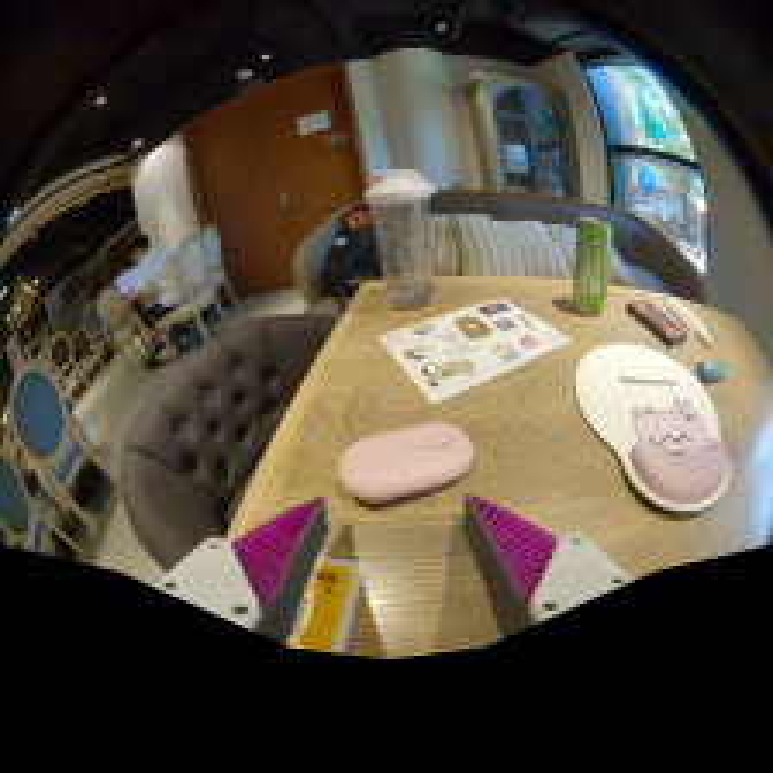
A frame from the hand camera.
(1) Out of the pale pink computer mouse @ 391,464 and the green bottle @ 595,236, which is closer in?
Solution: The pale pink computer mouse.
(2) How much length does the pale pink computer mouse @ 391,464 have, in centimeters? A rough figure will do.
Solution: ~10cm.
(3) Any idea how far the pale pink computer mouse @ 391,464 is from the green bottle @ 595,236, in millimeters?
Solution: ~398mm.
